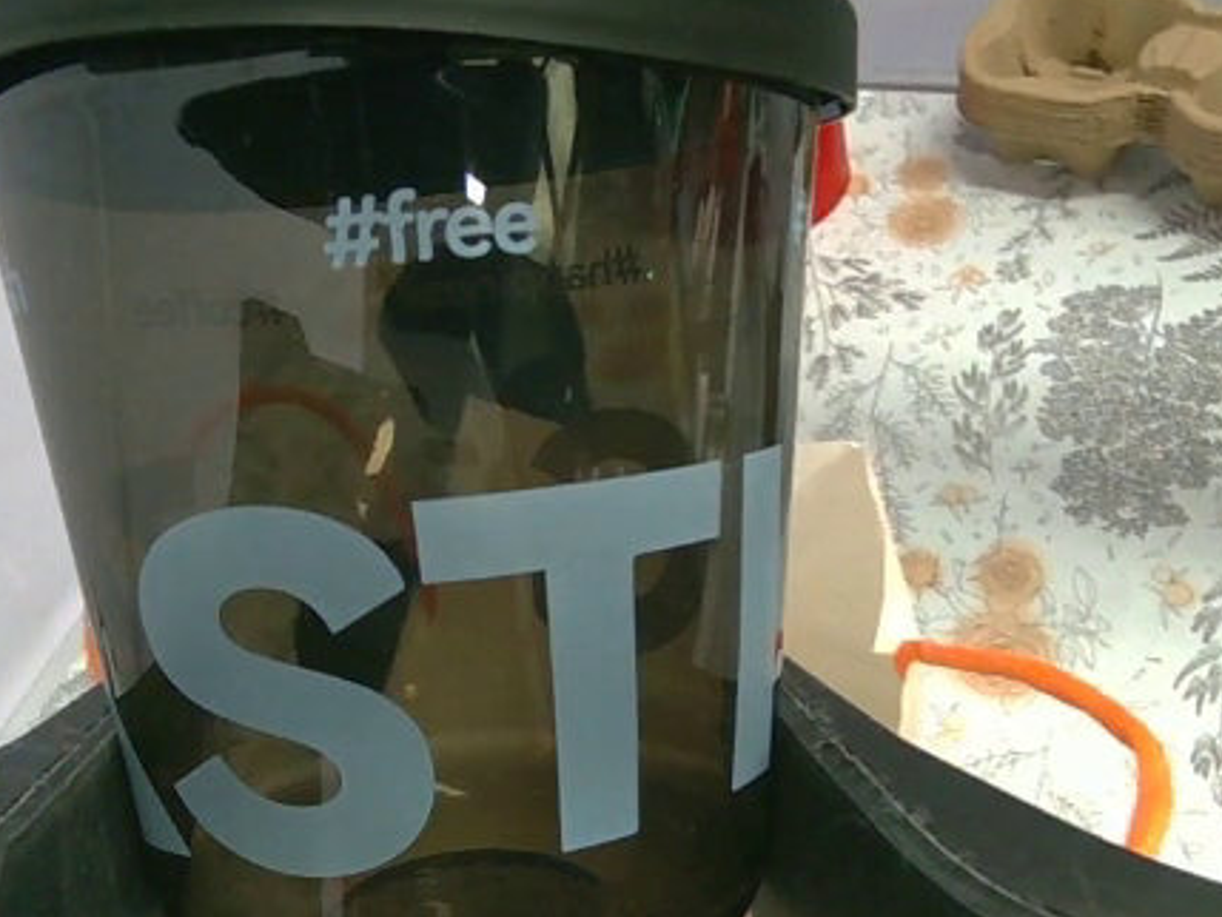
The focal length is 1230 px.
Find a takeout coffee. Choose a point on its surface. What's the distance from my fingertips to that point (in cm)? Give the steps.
Where the fingertips would meet: at (474, 658), depth: about 14.9 cm
Takeout coffee: at (374, 98), depth: about 8.4 cm
Forward = object depth - fingertip depth = 8.4 - 14.9 = -6.5 cm
Right of the fingertips: about -0.6 cm
Down from the fingertips: about -4.7 cm
Distance = sqrt(forward^2 + right^2 + down^2) = sqrt((-6.5)^2 + (-0.6)^2 + (-4.7)^2) = 8.0 cm
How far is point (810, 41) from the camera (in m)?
0.09
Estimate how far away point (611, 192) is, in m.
0.09
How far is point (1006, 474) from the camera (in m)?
0.58
